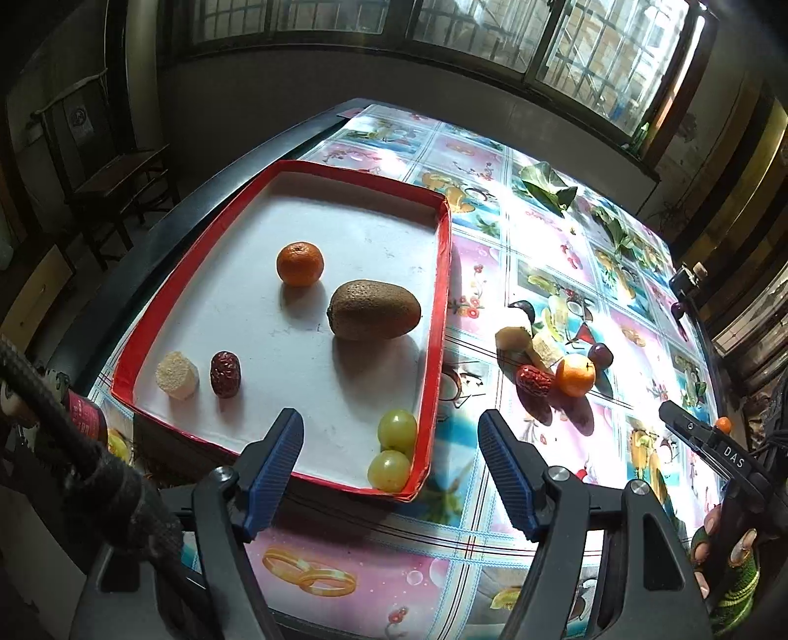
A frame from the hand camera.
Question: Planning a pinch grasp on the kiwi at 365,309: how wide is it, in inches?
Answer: around 1.4 inches

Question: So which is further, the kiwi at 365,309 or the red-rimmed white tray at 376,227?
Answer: the red-rimmed white tray

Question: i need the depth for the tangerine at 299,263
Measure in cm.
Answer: around 20.7 centimetres

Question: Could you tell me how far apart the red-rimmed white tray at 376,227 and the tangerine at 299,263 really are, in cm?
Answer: around 10.8 centimetres

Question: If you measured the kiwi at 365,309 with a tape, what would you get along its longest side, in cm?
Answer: around 6.1 centimetres

